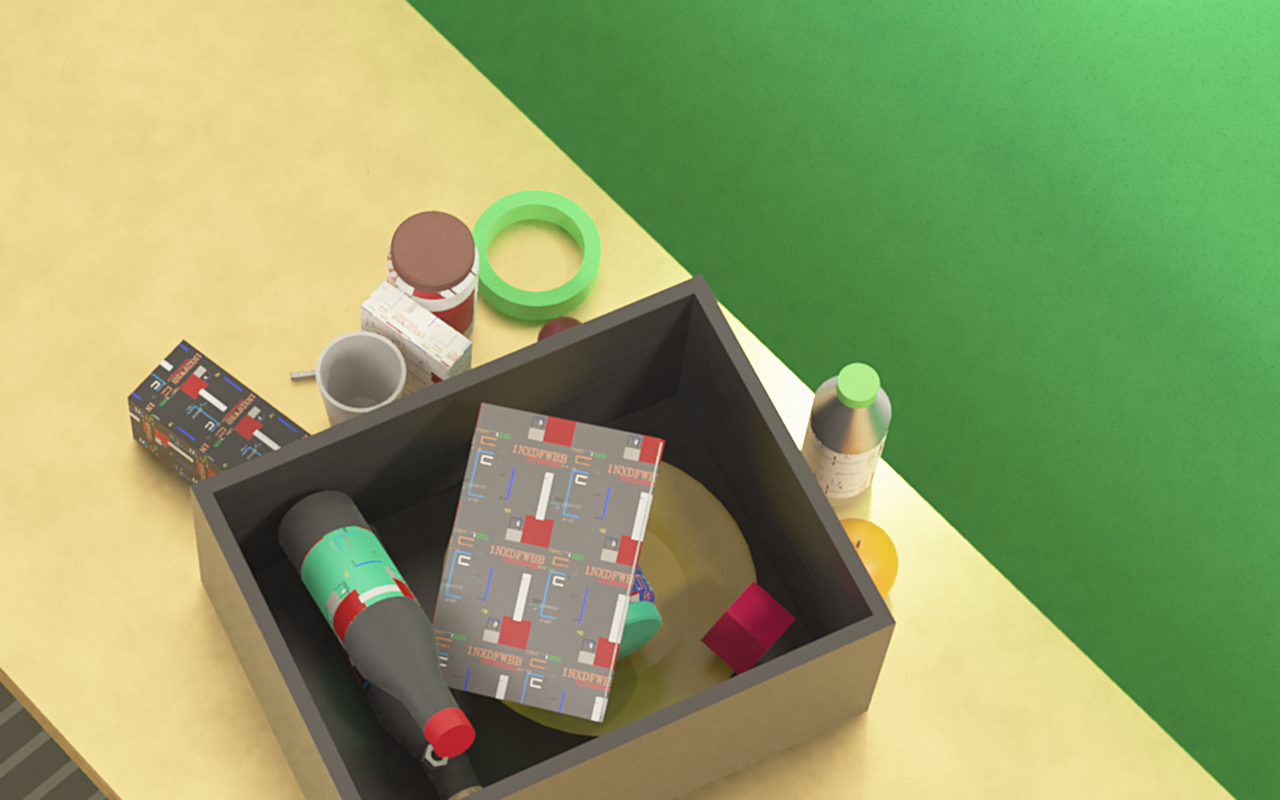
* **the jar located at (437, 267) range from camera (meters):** 2.7
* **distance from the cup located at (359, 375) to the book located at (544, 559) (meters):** 0.3
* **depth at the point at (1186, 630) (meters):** 3.2
